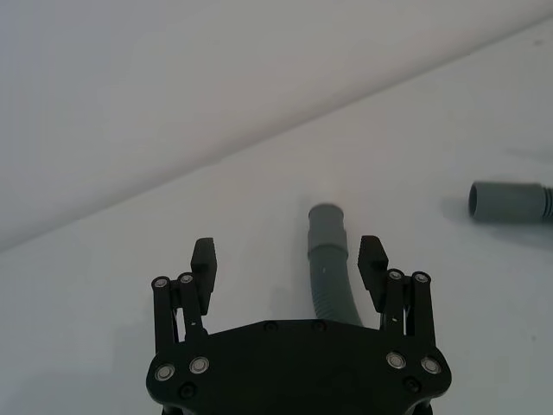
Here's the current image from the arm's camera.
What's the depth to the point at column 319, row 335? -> 9.4 centimeters
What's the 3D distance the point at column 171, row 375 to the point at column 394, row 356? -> 5.9 centimeters
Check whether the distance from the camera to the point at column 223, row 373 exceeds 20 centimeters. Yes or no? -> No
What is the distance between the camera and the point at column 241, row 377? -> 8.6 centimeters
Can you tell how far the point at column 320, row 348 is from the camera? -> 9.1 centimeters
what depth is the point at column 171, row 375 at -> 8.9 centimeters
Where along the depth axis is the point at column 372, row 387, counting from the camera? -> 8.1 centimeters
